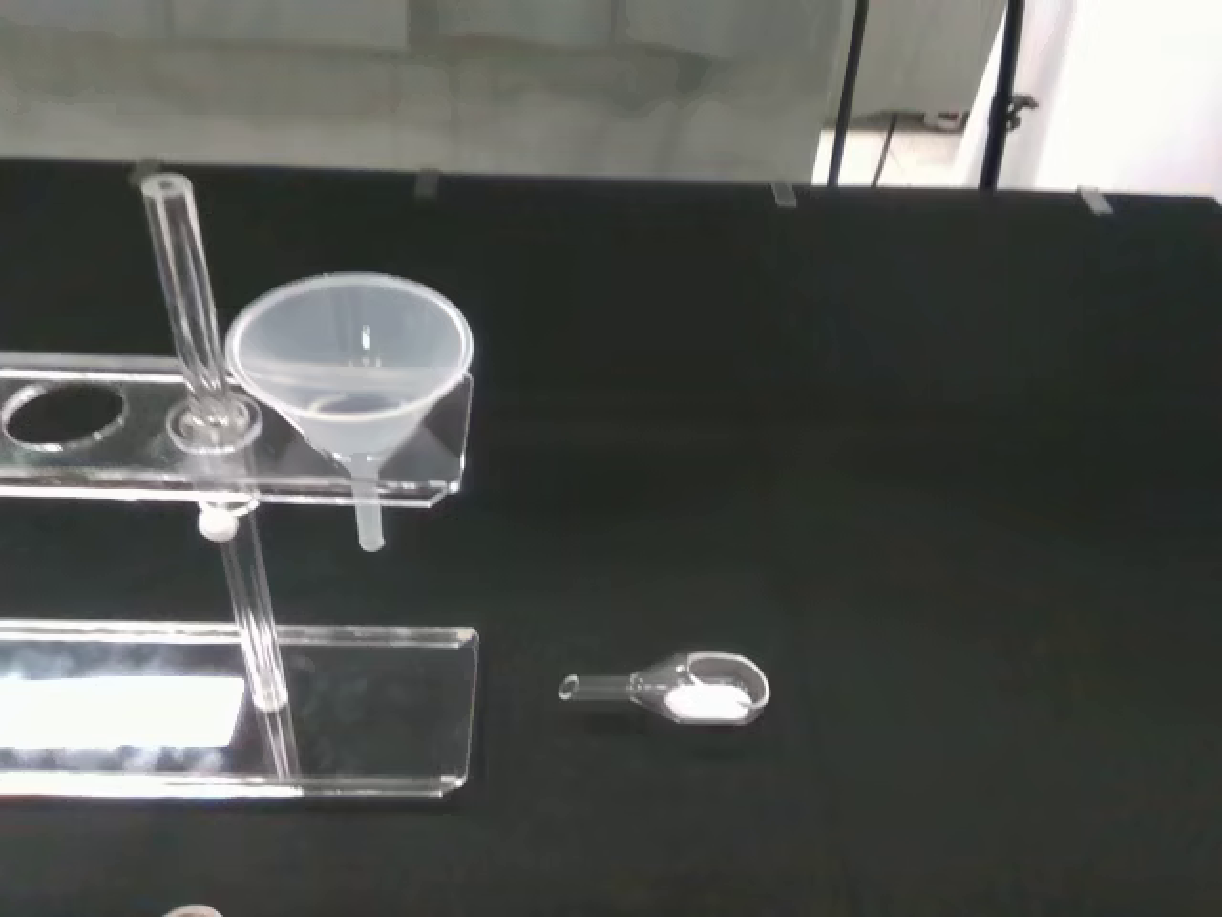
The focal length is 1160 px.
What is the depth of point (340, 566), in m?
0.653
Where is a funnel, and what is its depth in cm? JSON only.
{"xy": [350, 354], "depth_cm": 47.1}
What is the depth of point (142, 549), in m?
0.652
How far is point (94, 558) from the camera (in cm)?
64.4
